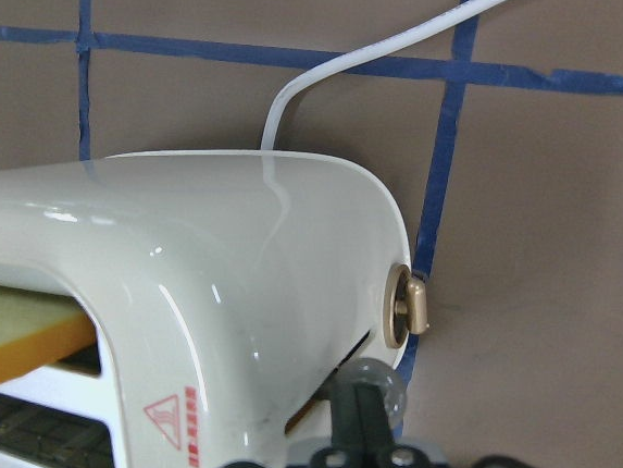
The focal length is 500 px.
How far would I have to move to get from the point at (559,345) to the beige dial at (409,306) in a straight line?
Options: 84 mm | 120 mm
-> 84 mm
Find which of the point at (229,62) and the beige dial at (409,306) lies farther from the camera.
Options: the beige dial at (409,306) | the point at (229,62)
-> the point at (229,62)
Relative to the point at (164,250), how far back does the point at (559,345) sit?
Options: 108 mm | 177 mm
-> 108 mm
